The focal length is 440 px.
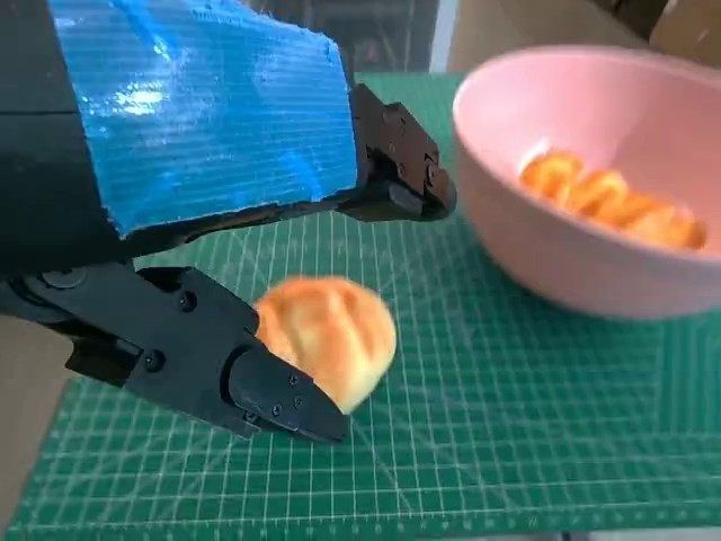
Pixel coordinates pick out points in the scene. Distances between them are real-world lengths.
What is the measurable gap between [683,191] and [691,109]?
0.165ft

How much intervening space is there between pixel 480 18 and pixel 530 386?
2.374 meters

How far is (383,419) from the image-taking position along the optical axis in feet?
0.718

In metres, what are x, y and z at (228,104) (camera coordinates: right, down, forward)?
(-0.019, -0.024, 0.063)

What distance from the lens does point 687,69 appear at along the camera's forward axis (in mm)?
275

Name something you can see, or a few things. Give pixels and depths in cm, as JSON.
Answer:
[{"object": "bun", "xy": [328, 339], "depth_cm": 19.5}]

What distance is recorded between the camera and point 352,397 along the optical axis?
0.190 m

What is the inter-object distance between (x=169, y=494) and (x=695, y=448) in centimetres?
24.9

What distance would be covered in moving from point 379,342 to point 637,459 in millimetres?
136

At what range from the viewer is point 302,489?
0.196 m

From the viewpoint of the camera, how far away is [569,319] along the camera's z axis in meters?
0.264

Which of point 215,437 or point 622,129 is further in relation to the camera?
point 622,129

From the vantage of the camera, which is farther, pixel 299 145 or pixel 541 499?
pixel 541 499

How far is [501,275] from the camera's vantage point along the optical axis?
286mm

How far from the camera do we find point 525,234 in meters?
0.204

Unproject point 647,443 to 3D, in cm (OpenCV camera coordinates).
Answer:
(14.2, 8.4, 21.5)

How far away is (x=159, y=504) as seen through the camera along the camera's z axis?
19.0cm

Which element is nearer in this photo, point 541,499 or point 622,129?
point 541,499
